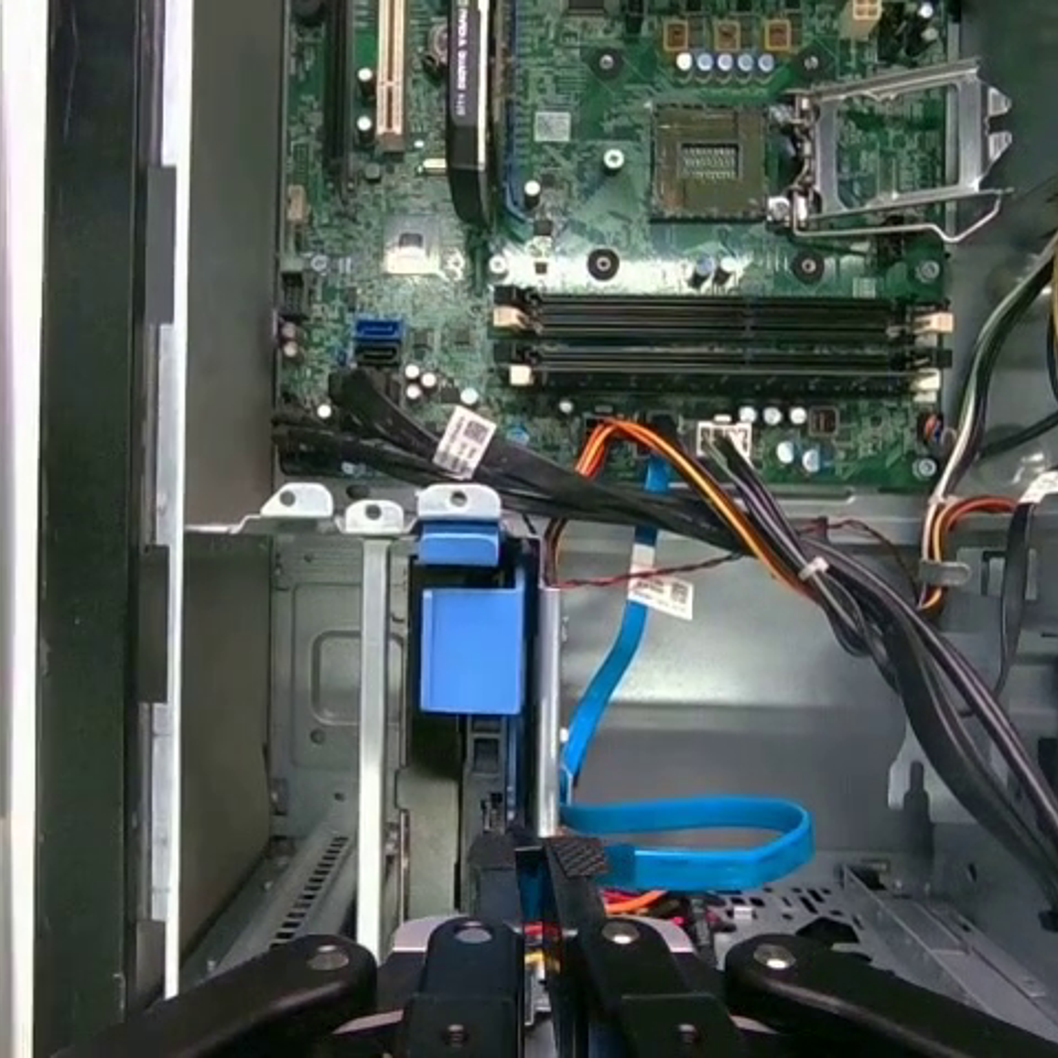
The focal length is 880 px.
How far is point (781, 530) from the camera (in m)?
0.268
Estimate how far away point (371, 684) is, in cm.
18.9
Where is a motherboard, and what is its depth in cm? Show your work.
Position in the image: (571, 214)
Endpoints: (283, 232), (944, 246)
Span in pixels = √((944 - 283)² + (246 - 232)²) = 661 px
True span ≈ 24.6 cm
Depth = focal length × true span / span in pixels = 880 × 24.6 / 661 = 32.8 cm
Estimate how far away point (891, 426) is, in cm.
32.2
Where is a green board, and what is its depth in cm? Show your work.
Position in the image: (380, 247)
Endpoints: (283, 228), (939, 247)
Span in pixels = √((939 - 283)² + (247 - 228)²) = 656 px
True span ≈ 24.4 cm
Depth = focal length × true span / span in pixels = 880 × 24.4 / 656 = 32.7 cm
